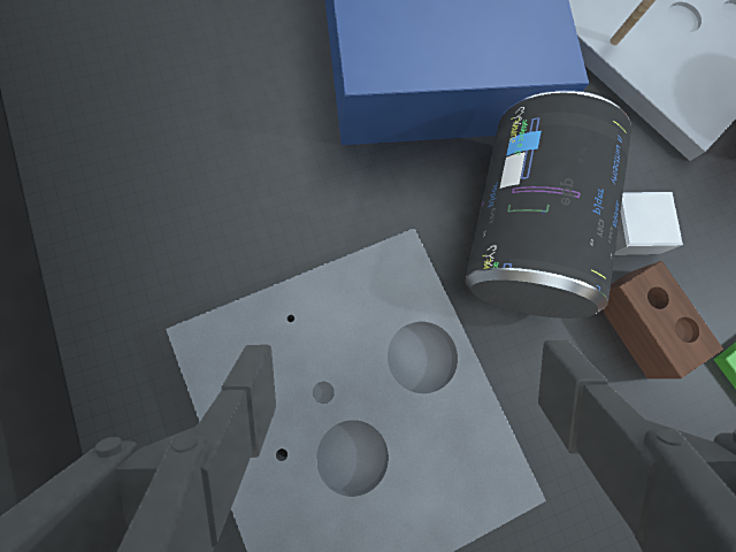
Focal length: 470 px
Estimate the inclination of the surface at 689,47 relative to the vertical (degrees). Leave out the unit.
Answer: 90
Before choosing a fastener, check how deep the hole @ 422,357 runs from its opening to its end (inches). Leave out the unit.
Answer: 0.5
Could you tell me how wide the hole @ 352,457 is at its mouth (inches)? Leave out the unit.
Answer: 1.5
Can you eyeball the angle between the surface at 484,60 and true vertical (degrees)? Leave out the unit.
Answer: 90
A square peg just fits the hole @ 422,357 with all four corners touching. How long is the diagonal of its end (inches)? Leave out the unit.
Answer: 1.6
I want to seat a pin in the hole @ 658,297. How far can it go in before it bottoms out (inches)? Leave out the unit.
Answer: 0.4
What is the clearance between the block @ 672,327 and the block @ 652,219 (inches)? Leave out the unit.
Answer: 0.4
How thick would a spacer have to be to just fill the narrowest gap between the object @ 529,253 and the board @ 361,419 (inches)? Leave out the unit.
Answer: 0.5
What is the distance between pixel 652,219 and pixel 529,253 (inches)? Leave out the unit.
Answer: 4.6
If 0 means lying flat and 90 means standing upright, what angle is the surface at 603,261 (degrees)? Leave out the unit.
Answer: 33
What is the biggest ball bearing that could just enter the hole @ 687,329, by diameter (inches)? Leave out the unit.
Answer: 0.6
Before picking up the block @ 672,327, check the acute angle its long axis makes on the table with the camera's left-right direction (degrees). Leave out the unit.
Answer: 60
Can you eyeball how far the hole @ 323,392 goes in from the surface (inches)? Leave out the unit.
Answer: 0.2
